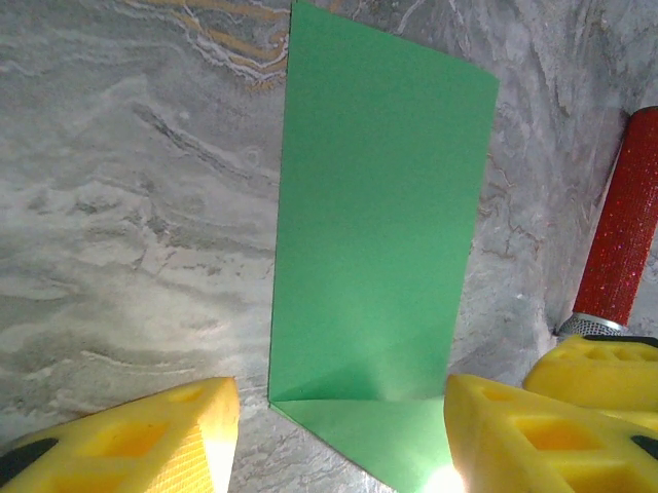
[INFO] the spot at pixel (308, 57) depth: 92 millimeters.
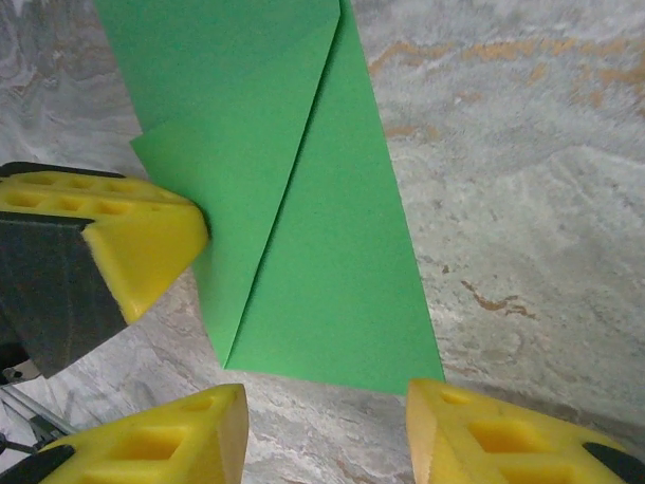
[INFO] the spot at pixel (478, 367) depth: 98 millimeters.
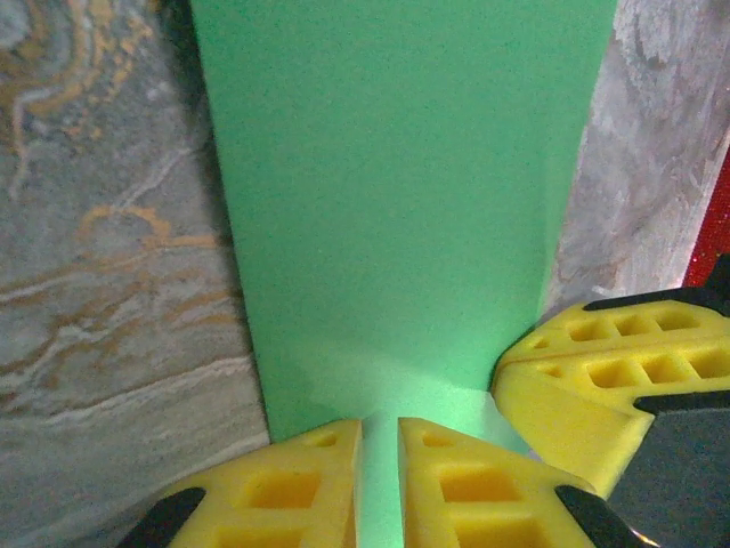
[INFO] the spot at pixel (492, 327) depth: 123 millimeters.
